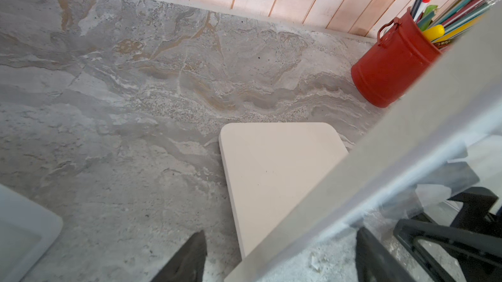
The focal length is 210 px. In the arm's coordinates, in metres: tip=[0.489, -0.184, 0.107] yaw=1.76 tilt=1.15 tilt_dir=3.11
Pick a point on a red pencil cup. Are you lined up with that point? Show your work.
Red pencil cup: pixel (401, 55)
Where the gripper would land if lowered straight down: (227, 256)
Gap right in the image ≈ 0.188 m
Gap up in the image ≈ 0.224 m
Image right, in the arm's axes = (cos(yaw), sin(yaw)) = (cos(1.76), sin(1.76)) = (-0.188, 0.982)
Image up, in the arm's axes = (-sin(yaw), cos(yaw)) = (-0.982, -0.188)
Move = gap right · image right + gap up · image up = 0.188 · (-0.188, 0.982) + 0.224 · (-0.982, -0.188) = (-0.255, 0.143) m
Goal = tip + move = (0.489, -0.184) + (-0.255, 0.143) = (0.234, -0.041) m
Length of the move = √((-0.255)² + 0.143²) = 0.292 m
Lined up (within 0.02 m)? 0.292 ≥ 0.02, so no
